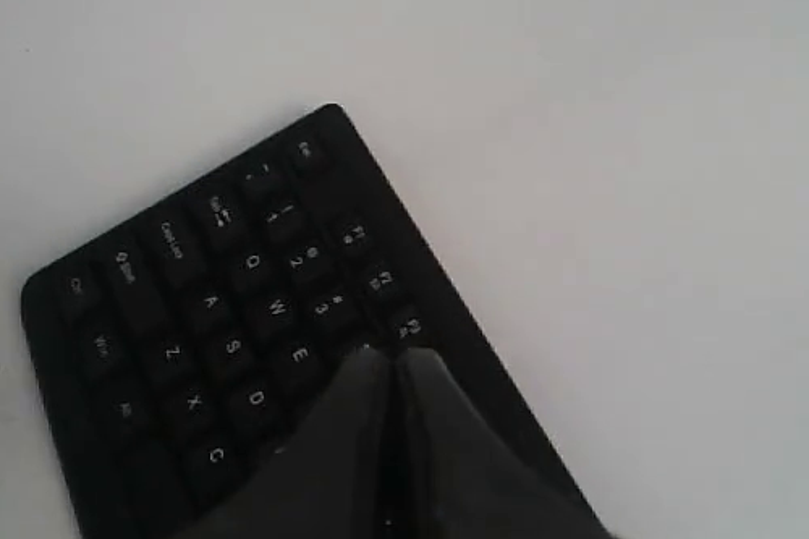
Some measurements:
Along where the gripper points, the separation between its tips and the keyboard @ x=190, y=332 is 14 cm.
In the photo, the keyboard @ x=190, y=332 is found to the left of the gripper.
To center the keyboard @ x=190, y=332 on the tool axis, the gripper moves 6 cm to the left and 5 cm down.
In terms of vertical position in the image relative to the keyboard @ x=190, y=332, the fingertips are further down.
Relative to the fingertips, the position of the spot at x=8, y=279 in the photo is higher.
